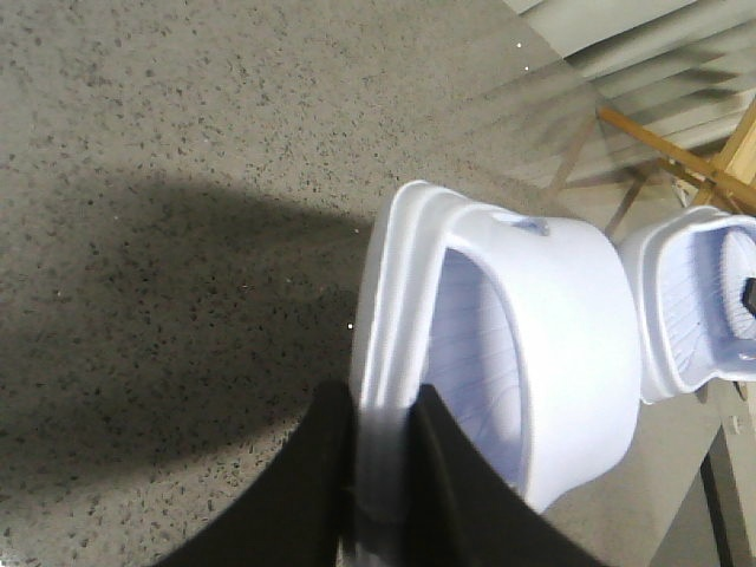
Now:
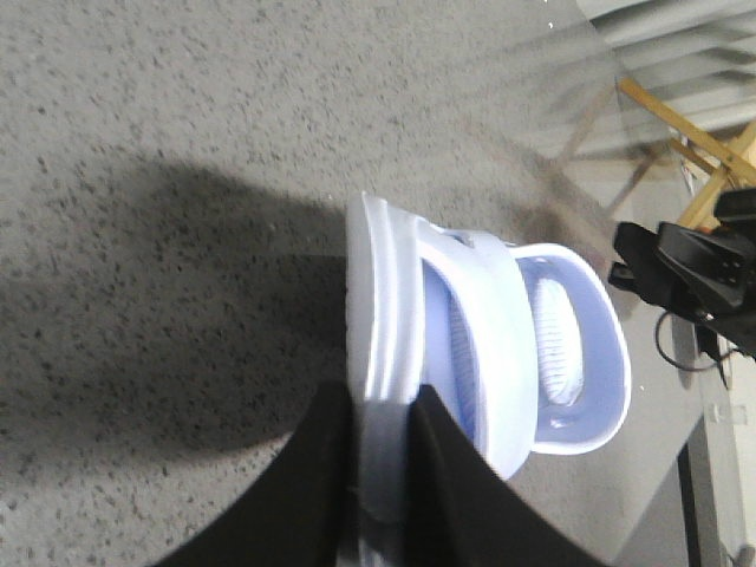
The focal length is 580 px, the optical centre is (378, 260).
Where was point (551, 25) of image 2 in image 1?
[526, 69]
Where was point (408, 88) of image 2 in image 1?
[398, 143]
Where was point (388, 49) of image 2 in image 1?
[377, 111]
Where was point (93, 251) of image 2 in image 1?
[142, 316]
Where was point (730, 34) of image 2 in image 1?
[701, 56]
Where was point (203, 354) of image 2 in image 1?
[238, 399]
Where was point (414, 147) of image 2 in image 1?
hidden
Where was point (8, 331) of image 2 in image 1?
[79, 391]
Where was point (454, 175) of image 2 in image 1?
hidden
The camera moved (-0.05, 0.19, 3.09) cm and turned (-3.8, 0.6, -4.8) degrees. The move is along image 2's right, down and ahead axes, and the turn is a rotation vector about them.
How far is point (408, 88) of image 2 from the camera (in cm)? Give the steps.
In image 1: (398, 143)
Lens distortion: small
Without the rotation = (398, 143) rotated by (3.8, -0.6, 4.8) degrees = (404, 104)
Shift in y = 104 − 88 = 16 px
Pixels from centre = 104 − 260 = -156 px
Depth = (focal length × move down − pixels from centre × move ahead) / shift = (580 × 0.19 − (-156) × 3.09) / 16 = (110.2 − (-482.04)) / 16 = 592.24 / 16 = 37.0 cm
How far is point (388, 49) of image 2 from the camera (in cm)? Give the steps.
In image 1: (377, 111)
Lens distortion: small
Without the rotation = (377, 111) rotated by (3.8, -0.6, 4.8) degrees = (385, 69)
Shift in y = 69 − 49 = 20 px
Pixels from centre = 69 − 260 = -191 px
Depth = (focal length × move down − pixels from centre × move ahead) / shift = (580 × 0.19 − (-191) × 3.09) / 20 = (110.2 − (-590.19)) / 20 = 700.39 / 20 = 35.0 cm
